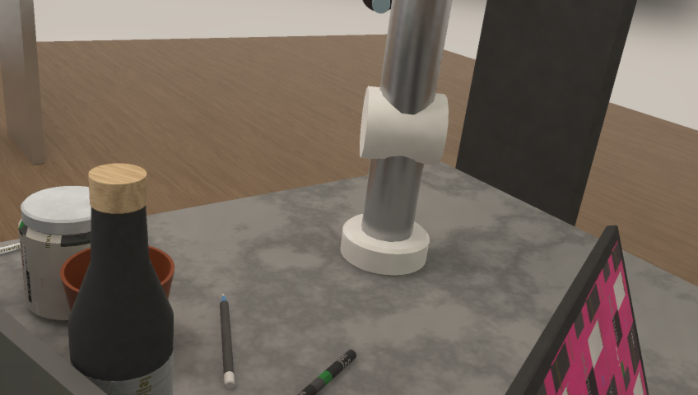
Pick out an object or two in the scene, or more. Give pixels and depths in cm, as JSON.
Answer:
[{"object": "pen", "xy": [226, 344], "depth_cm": 59.6}]

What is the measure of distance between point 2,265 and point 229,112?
9.795ft

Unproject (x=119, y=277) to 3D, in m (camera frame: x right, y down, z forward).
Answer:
(-0.127, 0.044, 0.370)

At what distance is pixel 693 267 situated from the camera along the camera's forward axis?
2501mm

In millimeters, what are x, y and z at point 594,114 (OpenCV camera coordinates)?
(509, -171, 1382)

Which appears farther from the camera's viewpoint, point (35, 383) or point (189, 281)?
point (189, 281)

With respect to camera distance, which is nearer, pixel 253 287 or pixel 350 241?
pixel 253 287

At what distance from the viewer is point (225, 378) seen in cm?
55.5

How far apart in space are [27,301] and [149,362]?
0.290 m

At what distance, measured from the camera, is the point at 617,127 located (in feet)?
13.932

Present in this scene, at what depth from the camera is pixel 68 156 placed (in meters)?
2.797

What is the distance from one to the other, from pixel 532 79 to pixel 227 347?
3.633 ft

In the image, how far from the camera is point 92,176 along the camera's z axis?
0.355 metres

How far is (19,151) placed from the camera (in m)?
2.786

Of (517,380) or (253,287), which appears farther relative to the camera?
(253,287)

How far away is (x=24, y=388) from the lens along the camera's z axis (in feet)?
1.319

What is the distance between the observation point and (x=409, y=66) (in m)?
0.675

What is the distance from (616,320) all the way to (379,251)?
336mm
